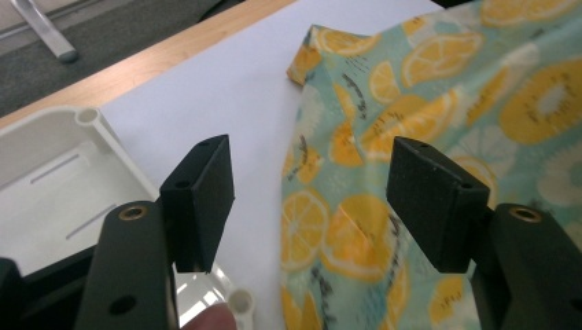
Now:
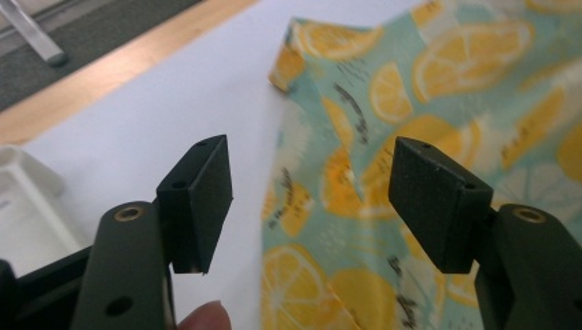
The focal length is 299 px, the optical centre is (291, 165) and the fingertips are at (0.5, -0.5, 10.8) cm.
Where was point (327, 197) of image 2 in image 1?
[334, 155]
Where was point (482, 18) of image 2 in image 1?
[452, 30]
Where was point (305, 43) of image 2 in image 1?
[321, 43]
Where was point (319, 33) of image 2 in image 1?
[332, 37]
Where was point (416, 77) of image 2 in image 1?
[404, 71]
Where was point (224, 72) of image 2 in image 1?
[248, 67]
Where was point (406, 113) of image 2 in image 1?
[395, 96]
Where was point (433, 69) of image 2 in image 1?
[416, 65]
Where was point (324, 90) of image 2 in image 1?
[335, 77]
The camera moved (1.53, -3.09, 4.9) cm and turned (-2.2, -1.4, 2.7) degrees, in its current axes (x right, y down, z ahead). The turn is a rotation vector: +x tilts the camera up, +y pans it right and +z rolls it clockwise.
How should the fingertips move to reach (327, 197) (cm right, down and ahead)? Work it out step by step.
Same point in image 1: (334, 155)
Lens distortion: small
Without the rotation = (334, 155) rotated by (2.2, 1.4, -2.7) degrees = (341, 141)
Parallax in y = 141 − 197 = -56 px
Pixels from centre = 141 − 165 = -24 px
Depth = (focal length × move down − pixels from centre × move ahead) / parallax = (299 × (-3.09) − (-24) × 4.9) / (-56) = (-923.91 − (-117.6)) / (-56) = -806.31 / (-56) = 14.4 cm
Right of the camera = (x − centre x) × depth / focal length = (327 − 291) × 14.4 / 299 = 1.7 cm
Down from the camera = (y − centre y) × depth / focal length = (197 − 165) × 14.4 / 299 = 1.5 cm
From the fingertips = (right, down, depth) − fingertips = (1.7, 1.5, 14.4) − (0.5, -0.5, 10.8) = (1.2, 2.0, 3.6) cm
Between the fingers? no
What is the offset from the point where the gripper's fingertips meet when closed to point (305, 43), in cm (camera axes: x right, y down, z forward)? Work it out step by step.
Same point in image 1: (321, 43)
Lens distortion: small
Without the rotation = (321, 43) rotated by (2.2, 1.4, -2.7) degrees = (323, 28)
Parallax in x = 323 − 305 = 18 px
Pixels from centre = 323 − 291 = 32 px
Depth = (focal length × move right − pixels from centre × move ahead) / parallax = (299 × 1.53 − 32 × 4.9) / 18 = (457.47 − 156.8) / 18 = 300.67 / 18 = 16.7 cm
Right of the camera = (x − centre x) × depth / focal length = (305 − 291) × 16.7 / 299 = 0.8 cm
Down from the camera = (y − centre y) × depth / focal length = (43 − 165) × 16.7 / 299 = -6.8 cm
From the fingertips = (right, down, depth) − fingertips = (0.8, -6.8, 16.7) − (0.5, -0.5, 10.8) = (0.3, -6.3, 5.9) cm
Between the fingers? no
